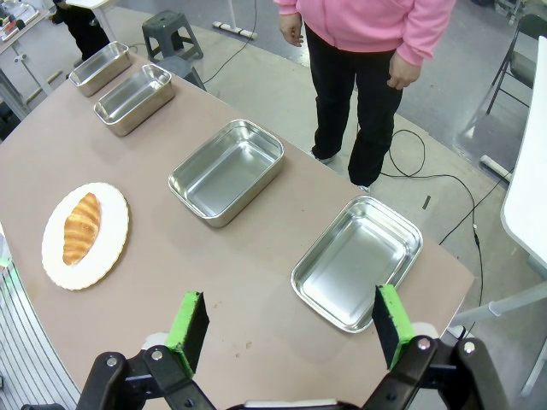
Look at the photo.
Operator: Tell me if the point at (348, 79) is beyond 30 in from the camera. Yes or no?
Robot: yes
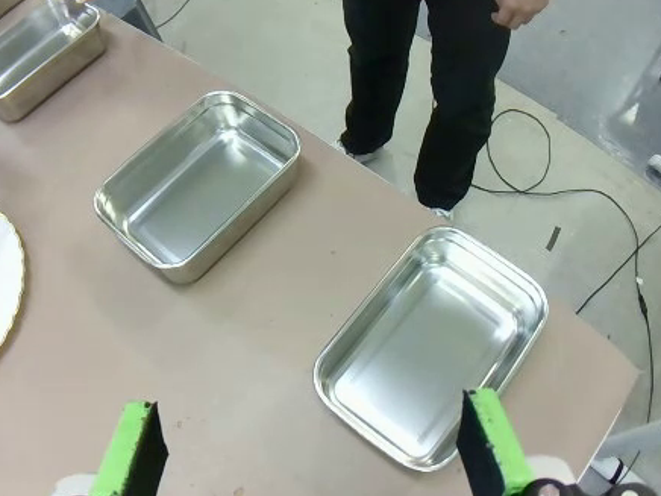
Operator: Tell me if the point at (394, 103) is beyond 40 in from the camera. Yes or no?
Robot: yes
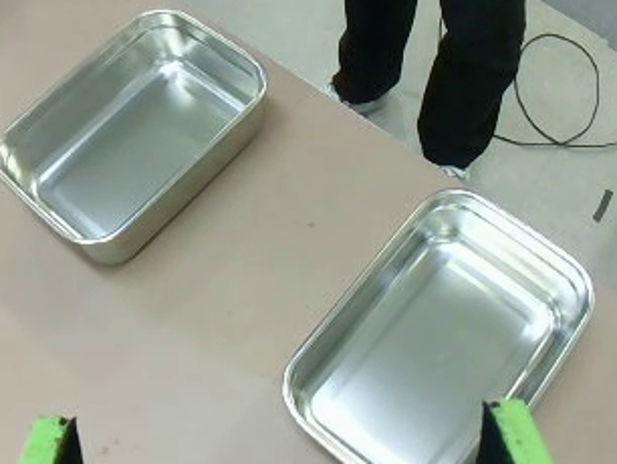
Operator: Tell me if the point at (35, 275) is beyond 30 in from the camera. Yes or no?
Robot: no
